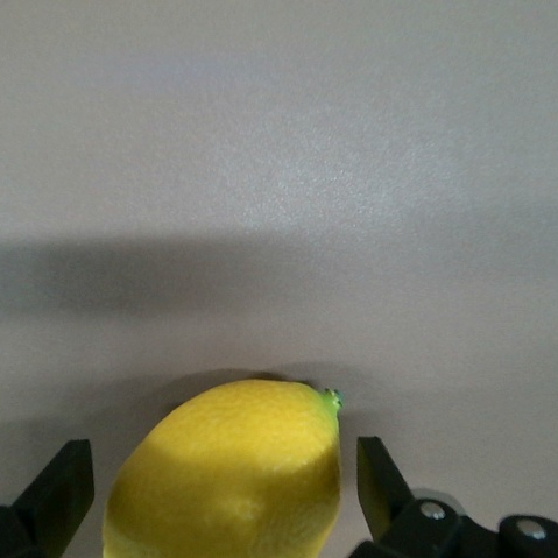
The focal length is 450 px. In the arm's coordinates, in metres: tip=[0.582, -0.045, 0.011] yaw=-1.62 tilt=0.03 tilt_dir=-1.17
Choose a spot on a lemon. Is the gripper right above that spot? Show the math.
Lemon: pixel (226, 472)
Spot straight below the gripper: (226, 445)
Error right in the picture ≈ 0.002 m
Error up in the picture ≈ 0.010 m, ignoring height (the point only appears below the landing spot because of the viewpoint)
Picture right, in the arm's axes = (cos(yaw), sin(yaw)) = (cos(-1.62), sin(-1.62)) = (-0.049, -0.999)
Picture up, in the arm's axes = (-sin(yaw), cos(yaw)) = (0.999, -0.049)
Move = error right * picture right + error up * picture up = 0.002 * (-0.049, -0.999) + 0.010 * (0.999, -0.049) = (0.010, -0.002) m
Goal = tip + move = (0.582, -0.045) + (0.010, -0.002) = (0.592, -0.047) m
Distance to move = sqrt(0.010^2 + (-0.002)^2) = 0.010 m
Lined up (within 0.02 m)? 0.010 < 0.02, so yes
